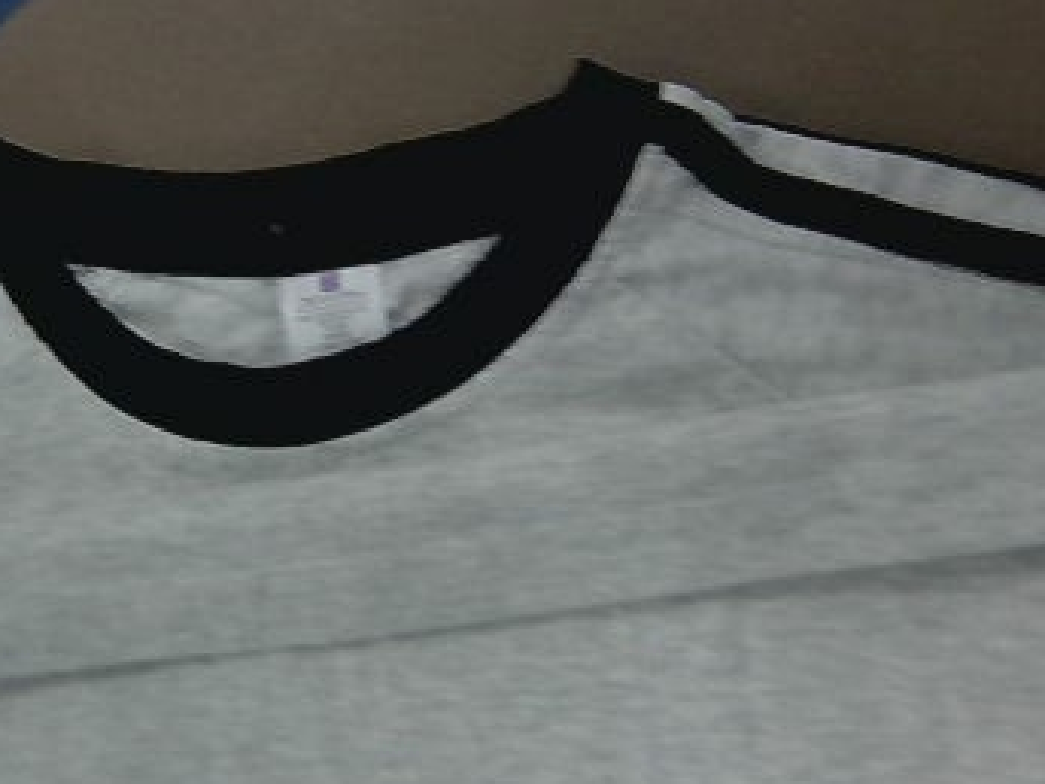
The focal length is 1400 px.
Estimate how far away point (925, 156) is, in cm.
33.1
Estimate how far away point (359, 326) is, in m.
0.35
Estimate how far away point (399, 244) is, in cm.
35.5
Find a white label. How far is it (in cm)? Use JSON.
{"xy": [335, 311], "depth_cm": 35.6}
